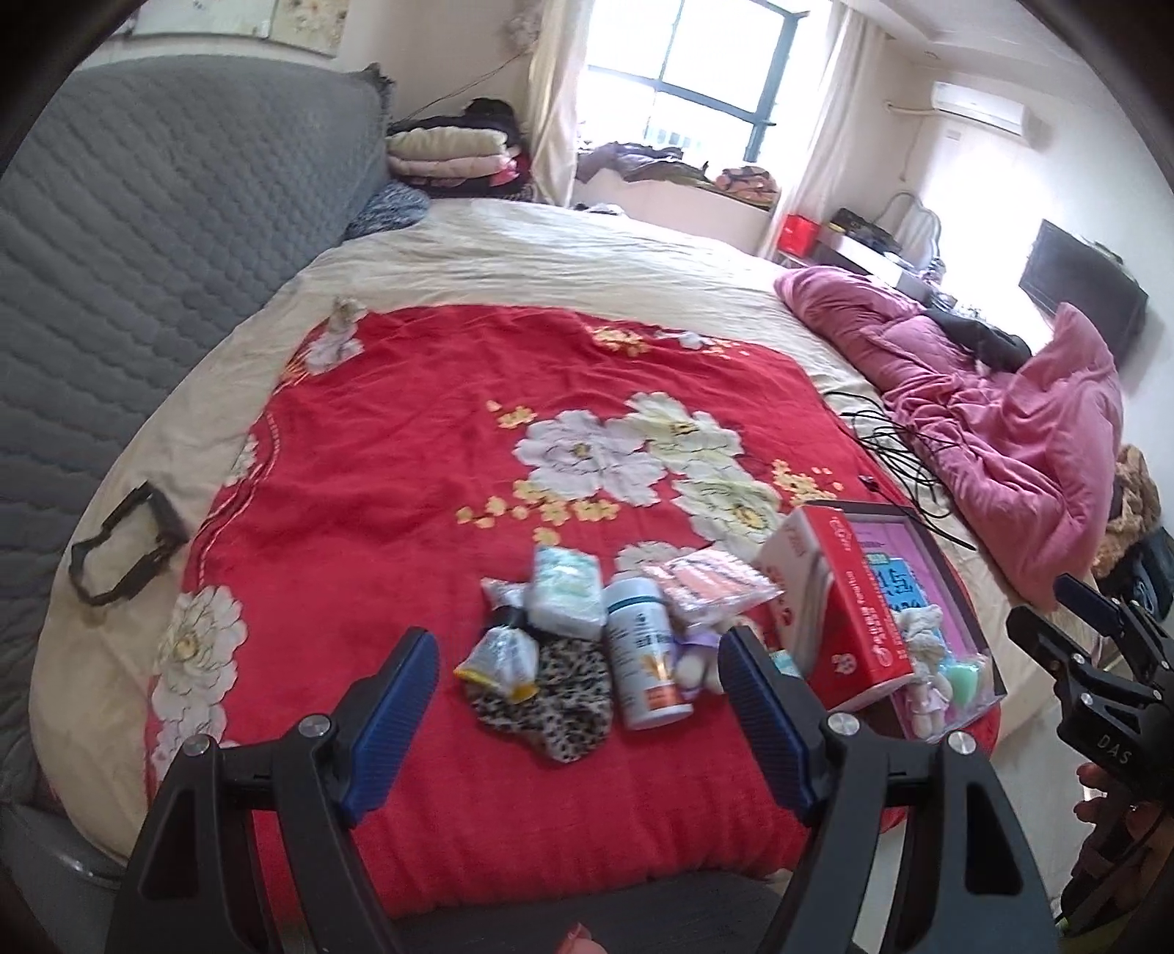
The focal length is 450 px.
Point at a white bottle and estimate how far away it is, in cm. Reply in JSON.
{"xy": [637, 621], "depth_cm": 31.6}
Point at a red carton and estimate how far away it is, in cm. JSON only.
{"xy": [837, 630], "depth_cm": 30.6}
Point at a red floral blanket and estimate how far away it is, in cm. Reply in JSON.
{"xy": [413, 452], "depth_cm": 44.0}
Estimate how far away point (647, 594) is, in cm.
33.2
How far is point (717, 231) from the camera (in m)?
2.597
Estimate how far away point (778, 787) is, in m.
0.073
